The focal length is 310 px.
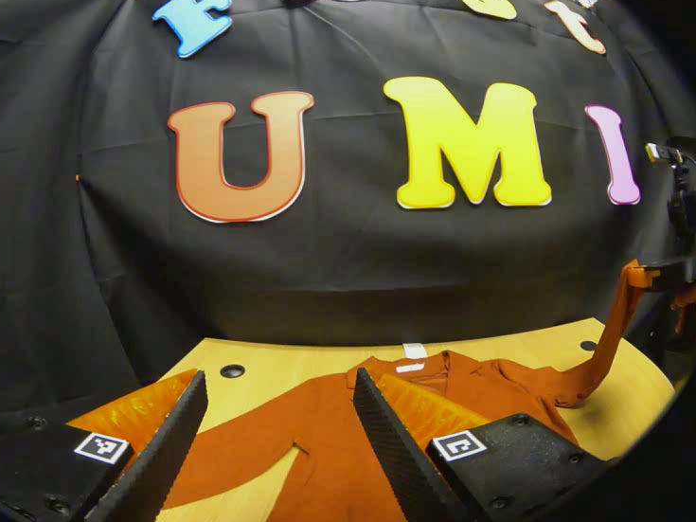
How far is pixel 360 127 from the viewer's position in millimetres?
502

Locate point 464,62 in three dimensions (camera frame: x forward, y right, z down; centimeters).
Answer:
(46.1, 26.8, -44.5)

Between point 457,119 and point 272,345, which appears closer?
point 457,119

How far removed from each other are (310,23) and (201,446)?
2.918 feet

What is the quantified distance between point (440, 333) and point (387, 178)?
1.223 feet

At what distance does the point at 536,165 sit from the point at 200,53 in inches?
30.35

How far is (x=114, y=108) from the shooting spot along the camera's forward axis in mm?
450

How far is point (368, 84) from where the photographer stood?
48.3 centimetres

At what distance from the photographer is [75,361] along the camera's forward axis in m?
0.419

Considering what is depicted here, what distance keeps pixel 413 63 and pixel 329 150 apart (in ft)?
0.908

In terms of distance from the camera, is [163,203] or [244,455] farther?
[163,203]

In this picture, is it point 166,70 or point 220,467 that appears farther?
point 166,70

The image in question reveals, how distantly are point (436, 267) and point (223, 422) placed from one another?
45.9 centimetres

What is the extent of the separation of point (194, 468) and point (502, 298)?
0.621 metres

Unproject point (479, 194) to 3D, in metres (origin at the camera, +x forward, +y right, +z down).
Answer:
(0.512, 0.248, -0.132)

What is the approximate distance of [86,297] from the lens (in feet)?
1.551

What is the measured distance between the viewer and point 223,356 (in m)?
0.562

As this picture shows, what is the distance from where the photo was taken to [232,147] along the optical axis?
50.8 cm

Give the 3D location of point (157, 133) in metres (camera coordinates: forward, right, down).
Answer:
(0.497, -0.393, -0.313)

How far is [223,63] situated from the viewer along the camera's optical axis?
0.478 meters

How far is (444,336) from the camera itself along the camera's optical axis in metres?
0.614
